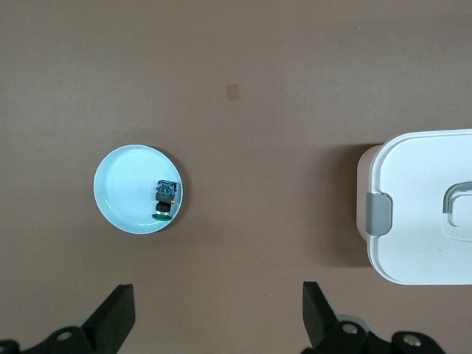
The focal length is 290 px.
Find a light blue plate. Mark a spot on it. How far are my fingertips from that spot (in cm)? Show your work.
Where the fingertips would meet: pixel (220, 288), depth ≈ 16.4 cm
Light blue plate: pixel (128, 175), depth ≈ 59.6 cm
Forward = object depth - fingertip depth = 59.6 - 16.4 = 43.2 cm
Right of the fingertips ≈ -21.9 cm
Down from the fingertips ≈ -7.3 cm
Distance = √(forward² + right² + down²) = √(43.2² + (-21.9)² + (-7.3)²) = 49.0 cm
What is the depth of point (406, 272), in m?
0.44
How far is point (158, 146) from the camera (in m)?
0.59
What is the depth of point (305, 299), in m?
0.14
